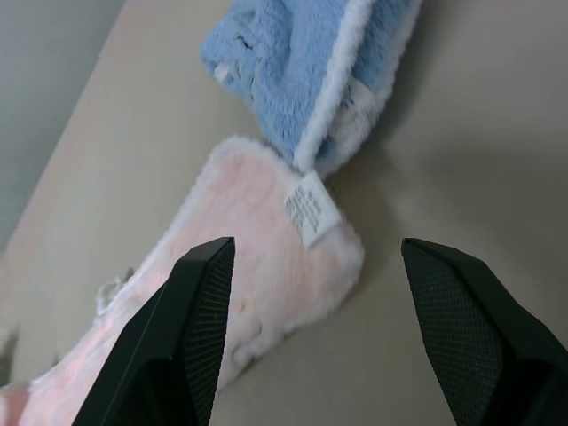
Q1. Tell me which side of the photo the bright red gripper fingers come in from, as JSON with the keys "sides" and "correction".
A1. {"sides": "the lower left and lower right", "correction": "the gripper fingers are black, not bright red"}

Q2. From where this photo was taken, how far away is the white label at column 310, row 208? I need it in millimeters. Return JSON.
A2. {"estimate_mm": 133}

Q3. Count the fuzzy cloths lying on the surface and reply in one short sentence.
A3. There are two fuzzy cloths on the surface.

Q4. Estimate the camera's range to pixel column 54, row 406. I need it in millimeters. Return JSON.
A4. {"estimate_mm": 300}

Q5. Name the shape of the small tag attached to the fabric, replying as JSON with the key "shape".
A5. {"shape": "rectangular"}

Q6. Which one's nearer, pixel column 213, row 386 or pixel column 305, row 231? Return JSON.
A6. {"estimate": "pixel column 213, row 386"}

